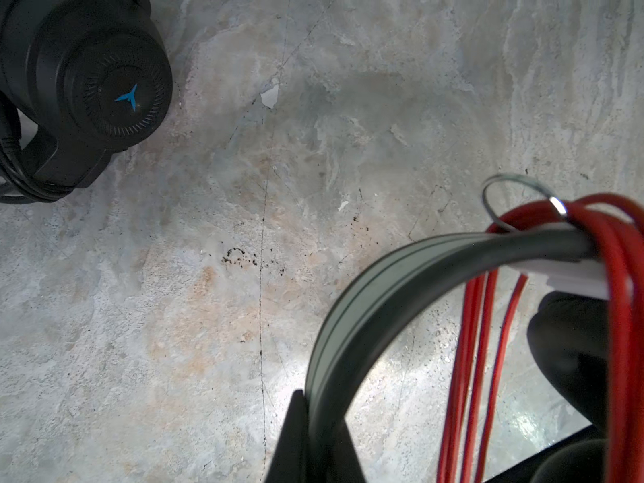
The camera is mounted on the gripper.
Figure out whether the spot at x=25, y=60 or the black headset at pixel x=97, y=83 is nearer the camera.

spot at x=25, y=60

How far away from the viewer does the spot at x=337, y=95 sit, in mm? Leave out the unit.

253

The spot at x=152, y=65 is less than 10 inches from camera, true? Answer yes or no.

yes

